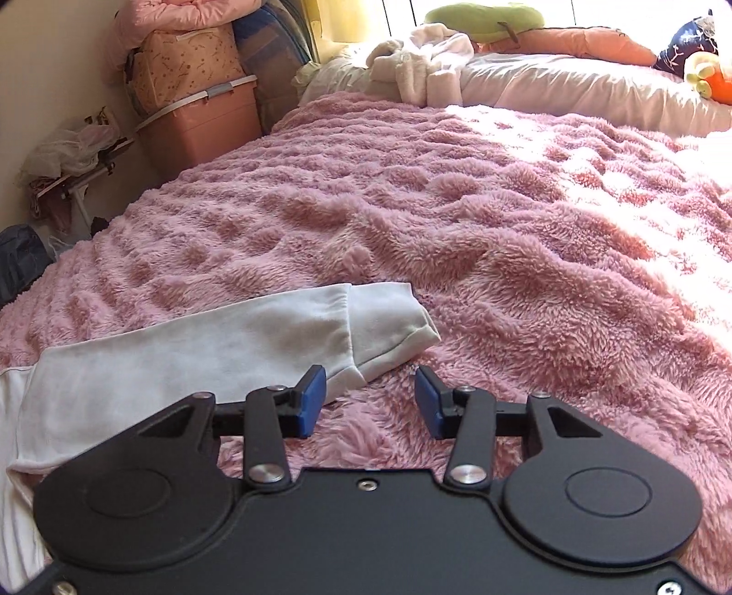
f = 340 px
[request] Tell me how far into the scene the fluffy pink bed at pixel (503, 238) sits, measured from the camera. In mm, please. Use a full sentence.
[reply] The camera is separated from the fluffy pink bed at pixel (503, 238) by 269mm.
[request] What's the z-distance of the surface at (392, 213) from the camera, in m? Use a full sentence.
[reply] Looking through the camera, the surface at (392, 213) is about 0.344m away.
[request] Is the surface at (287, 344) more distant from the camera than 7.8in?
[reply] yep
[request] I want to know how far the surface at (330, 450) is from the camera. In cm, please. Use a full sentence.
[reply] Looking through the camera, the surface at (330, 450) is about 17.8cm away.
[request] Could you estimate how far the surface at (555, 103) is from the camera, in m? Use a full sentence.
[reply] The distance from the camera to the surface at (555, 103) is 0.634m.
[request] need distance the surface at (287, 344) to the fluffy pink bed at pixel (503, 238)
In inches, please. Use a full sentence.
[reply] The straight-line distance between the surface at (287, 344) and the fluffy pink bed at pixel (503, 238) is 7.7in.
